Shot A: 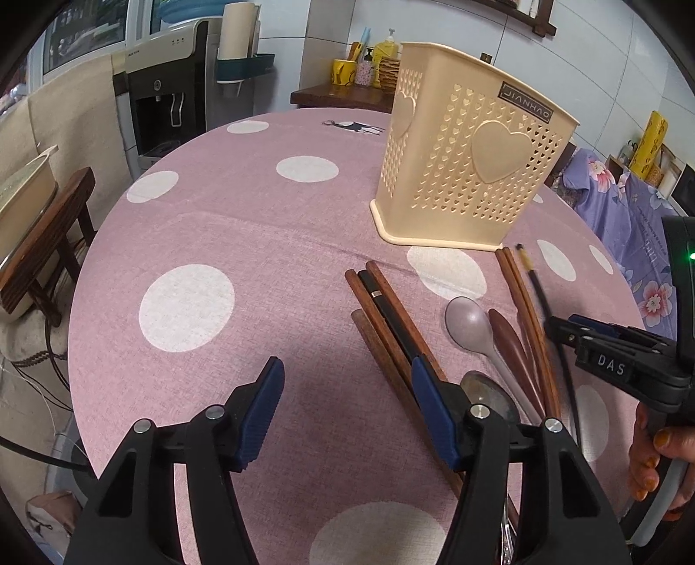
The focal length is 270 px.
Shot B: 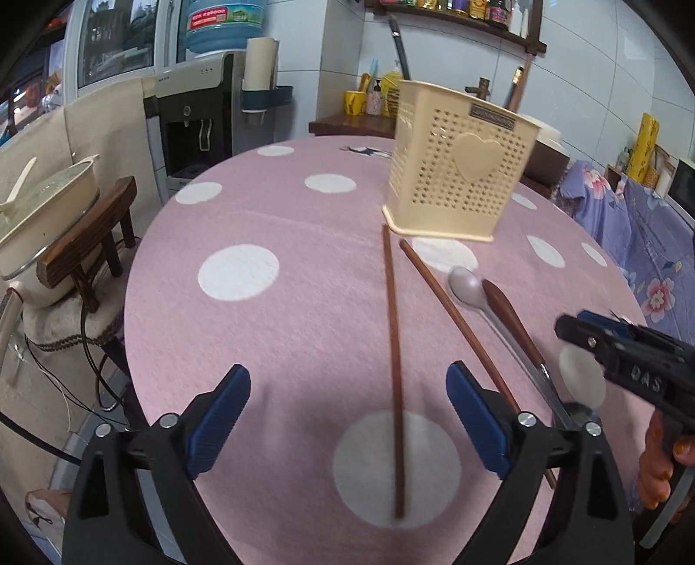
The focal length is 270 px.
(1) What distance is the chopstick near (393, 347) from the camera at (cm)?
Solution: About 17.0 cm.
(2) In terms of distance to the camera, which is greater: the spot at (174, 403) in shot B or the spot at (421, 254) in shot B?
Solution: The spot at (421, 254) in shot B.
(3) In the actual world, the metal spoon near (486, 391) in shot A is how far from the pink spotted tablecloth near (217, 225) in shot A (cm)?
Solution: About 23.0 cm.
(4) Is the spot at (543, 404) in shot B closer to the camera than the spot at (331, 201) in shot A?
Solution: Yes.
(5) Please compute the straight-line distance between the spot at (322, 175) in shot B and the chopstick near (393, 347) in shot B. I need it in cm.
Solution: About 28.9 cm.
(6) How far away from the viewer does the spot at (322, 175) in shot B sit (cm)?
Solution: About 36.2 cm.
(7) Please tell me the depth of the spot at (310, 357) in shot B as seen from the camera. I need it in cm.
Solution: About 15.9 cm.
